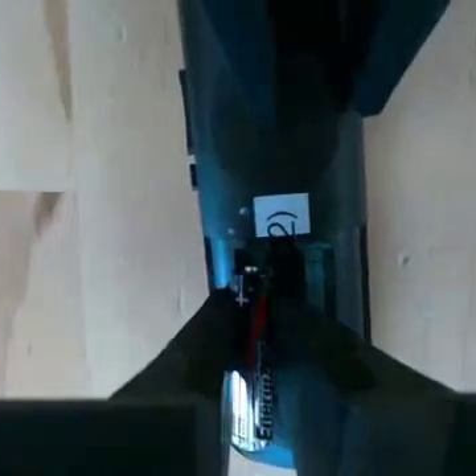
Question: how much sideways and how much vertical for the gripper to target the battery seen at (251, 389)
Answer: 0.1 inches left and 0.3 inches down in the tool frame.

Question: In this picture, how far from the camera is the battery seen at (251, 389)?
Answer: About 3.7 inches from the camera.

